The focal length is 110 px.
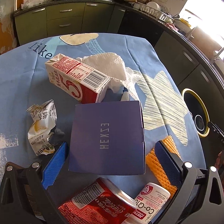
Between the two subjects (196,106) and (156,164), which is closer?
(156,164)

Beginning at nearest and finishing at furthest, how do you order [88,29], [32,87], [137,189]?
[137,189] < [32,87] < [88,29]

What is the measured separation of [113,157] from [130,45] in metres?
0.342

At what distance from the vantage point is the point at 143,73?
257 millimetres

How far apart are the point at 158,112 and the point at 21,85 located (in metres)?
0.300

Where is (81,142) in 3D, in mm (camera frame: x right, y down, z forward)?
(-30, 31, 100)

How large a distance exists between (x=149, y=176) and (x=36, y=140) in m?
0.183

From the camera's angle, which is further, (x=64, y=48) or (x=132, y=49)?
(x=132, y=49)

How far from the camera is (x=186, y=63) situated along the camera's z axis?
1.895 ft

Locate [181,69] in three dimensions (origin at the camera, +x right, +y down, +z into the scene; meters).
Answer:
(0.531, -0.329, 0.640)

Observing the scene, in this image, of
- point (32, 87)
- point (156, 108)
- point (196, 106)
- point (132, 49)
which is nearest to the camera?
point (32, 87)

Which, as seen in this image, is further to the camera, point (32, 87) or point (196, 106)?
point (196, 106)

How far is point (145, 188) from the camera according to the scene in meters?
0.120

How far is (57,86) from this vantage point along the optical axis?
178 mm

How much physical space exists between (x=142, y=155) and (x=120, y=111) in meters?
0.048

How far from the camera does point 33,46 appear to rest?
18.8cm

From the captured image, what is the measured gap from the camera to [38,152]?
0.113m

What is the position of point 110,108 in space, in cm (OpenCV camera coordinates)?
(-0.1, -0.4, 11.2)

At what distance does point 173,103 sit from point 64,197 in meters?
0.306

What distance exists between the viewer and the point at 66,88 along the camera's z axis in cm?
16.9

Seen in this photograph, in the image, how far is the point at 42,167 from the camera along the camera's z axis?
0.196 ft

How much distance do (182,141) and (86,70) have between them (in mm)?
247

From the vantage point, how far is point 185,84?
2.155 ft
